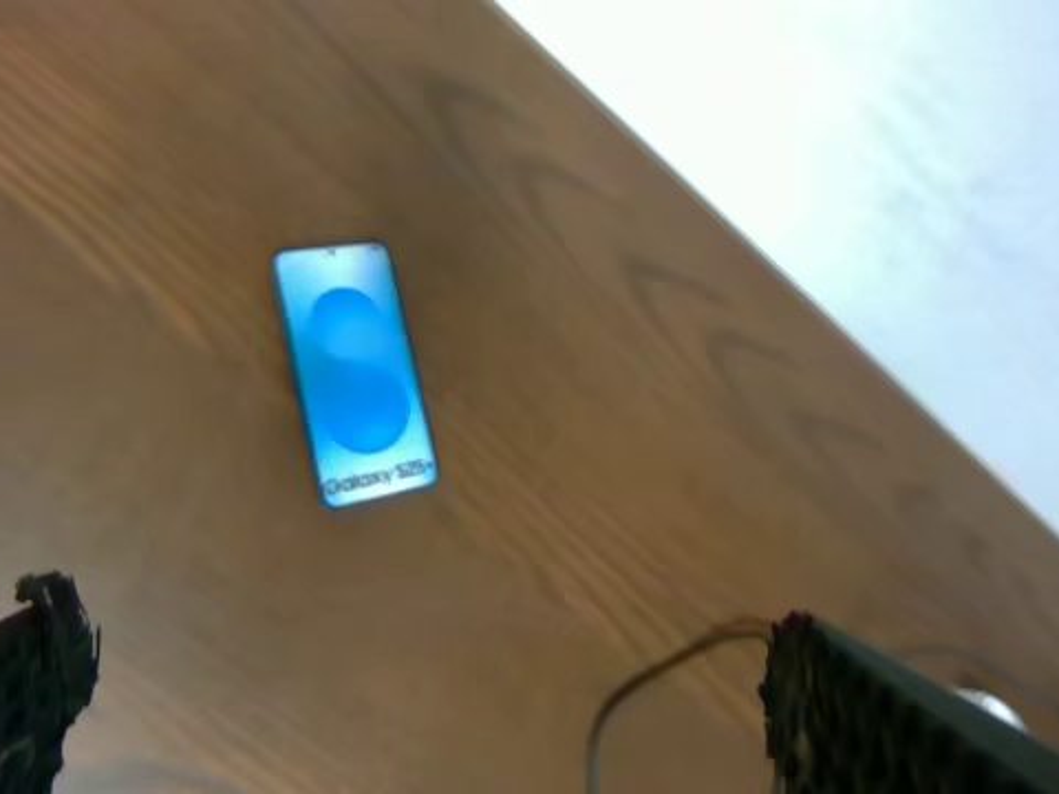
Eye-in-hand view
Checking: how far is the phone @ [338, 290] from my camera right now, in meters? 0.439
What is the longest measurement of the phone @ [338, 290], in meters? 0.155
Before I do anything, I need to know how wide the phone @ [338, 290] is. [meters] 0.073
